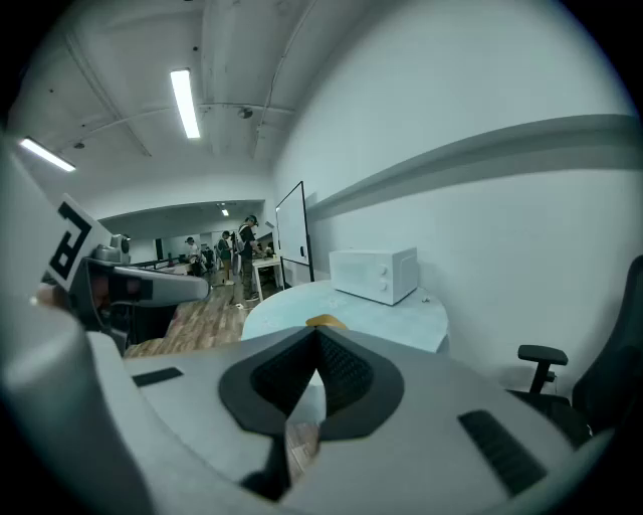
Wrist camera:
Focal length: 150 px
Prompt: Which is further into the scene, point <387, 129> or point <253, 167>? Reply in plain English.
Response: Between point <387, 129> and point <253, 167>, the greater distance from the camera belongs to point <253, 167>.

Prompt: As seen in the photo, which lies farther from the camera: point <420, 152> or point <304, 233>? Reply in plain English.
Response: Of point <420, 152> and point <304, 233>, the more remote from the camera is point <304, 233>.

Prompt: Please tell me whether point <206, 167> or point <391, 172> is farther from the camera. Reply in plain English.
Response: Of the pair point <206, 167> and point <391, 172>, the one farther out is point <206, 167>.

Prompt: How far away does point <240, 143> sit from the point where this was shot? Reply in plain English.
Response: The depth at point <240, 143> is 2.67 metres.

